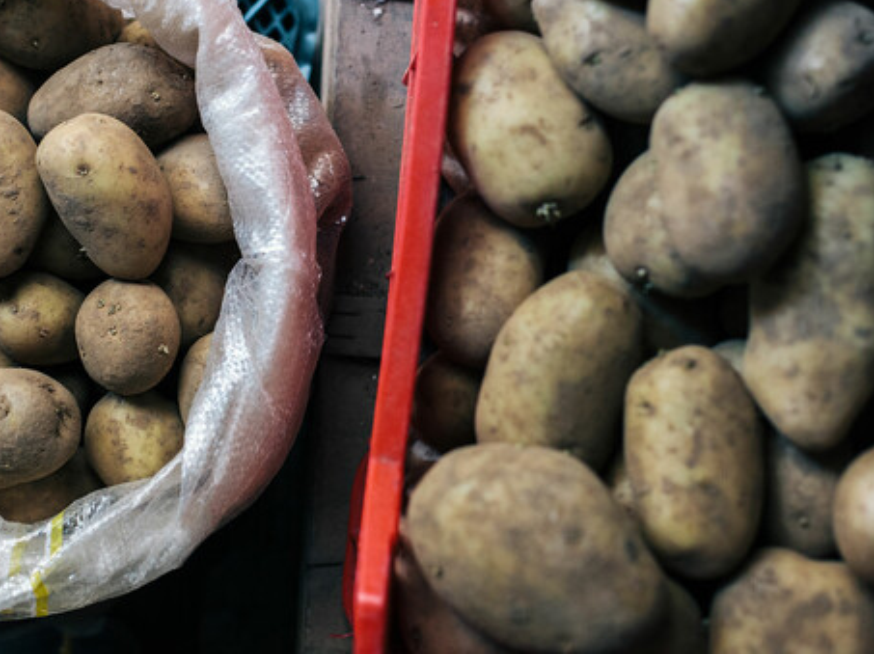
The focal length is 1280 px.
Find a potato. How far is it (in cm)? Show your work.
Position in the image: (828, 305)
Edges: (797, 444), (863, 163)
Apparent size = sqrt((863 - 797)**2 + (444 - 163)**2) = 289 px
Actual size ~ 12.5 cm
Depth = focal length * actual size / apparent size = 1280 * 12.5 / 289 = 55.4 cm
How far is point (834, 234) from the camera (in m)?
0.551
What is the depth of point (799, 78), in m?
0.559
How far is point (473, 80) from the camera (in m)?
0.633
